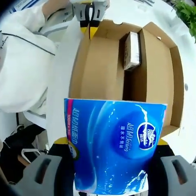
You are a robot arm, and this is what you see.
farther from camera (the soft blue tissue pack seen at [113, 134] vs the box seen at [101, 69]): box
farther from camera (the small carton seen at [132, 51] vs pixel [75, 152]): small carton seen at [132, 51]
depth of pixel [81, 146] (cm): 6.2
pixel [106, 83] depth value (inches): 9.9
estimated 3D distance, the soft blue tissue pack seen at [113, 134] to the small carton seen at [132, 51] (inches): 8.4
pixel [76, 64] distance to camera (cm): 16.4
